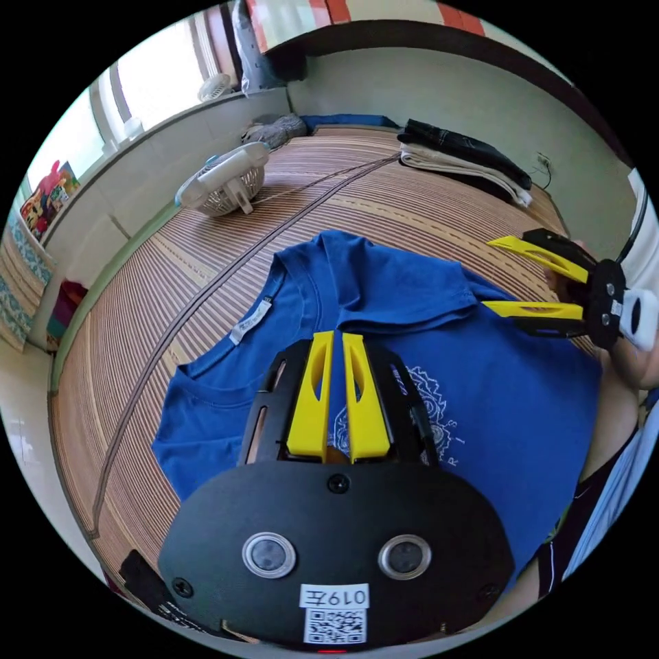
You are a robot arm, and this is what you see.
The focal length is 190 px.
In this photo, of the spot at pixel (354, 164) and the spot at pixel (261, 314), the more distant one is the spot at pixel (354, 164).
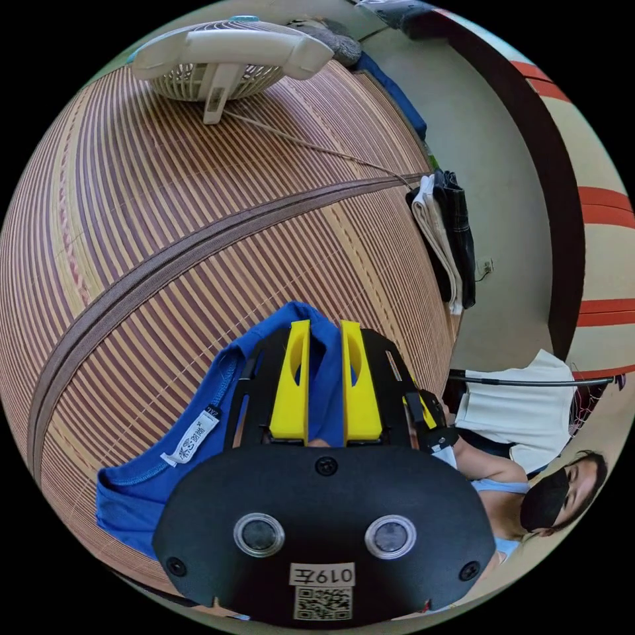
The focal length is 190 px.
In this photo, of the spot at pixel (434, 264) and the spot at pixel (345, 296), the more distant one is the spot at pixel (434, 264).
